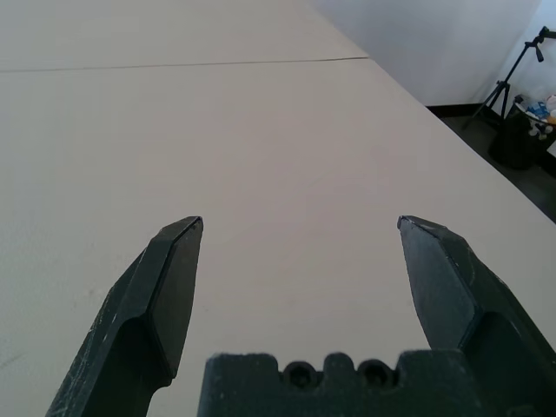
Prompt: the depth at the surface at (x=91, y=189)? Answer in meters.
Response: 0.25 m

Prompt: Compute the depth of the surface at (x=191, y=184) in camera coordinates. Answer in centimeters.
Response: 26 cm

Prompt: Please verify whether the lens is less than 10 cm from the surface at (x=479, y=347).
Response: yes

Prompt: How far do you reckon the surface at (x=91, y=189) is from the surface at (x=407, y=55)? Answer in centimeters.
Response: 183 cm

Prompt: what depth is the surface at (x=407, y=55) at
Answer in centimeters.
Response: 171 cm

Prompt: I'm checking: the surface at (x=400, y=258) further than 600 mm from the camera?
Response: no

